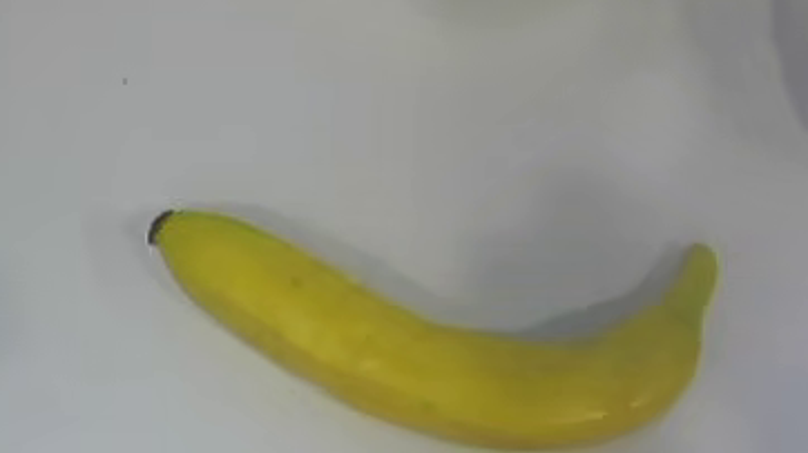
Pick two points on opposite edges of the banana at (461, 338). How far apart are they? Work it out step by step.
Actual size ≈ 16.1 cm
Edges: (222, 322), (699, 354)
Size in pixels = √((699 - 222)² + (354 - 322)²) = 478 px
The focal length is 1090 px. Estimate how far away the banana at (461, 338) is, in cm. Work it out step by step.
Distance from the camera = focal length · actual size / size in pixels = 1090 · 16.1 / 478 = 36.7 cm
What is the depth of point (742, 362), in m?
0.401
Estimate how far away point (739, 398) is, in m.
0.398
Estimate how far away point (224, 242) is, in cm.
35.3
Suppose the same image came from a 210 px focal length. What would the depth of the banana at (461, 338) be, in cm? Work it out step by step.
Distance from the camera = focal length · actual size / size in pixels = 210 · 16.1 / 478 = 7.1 cm
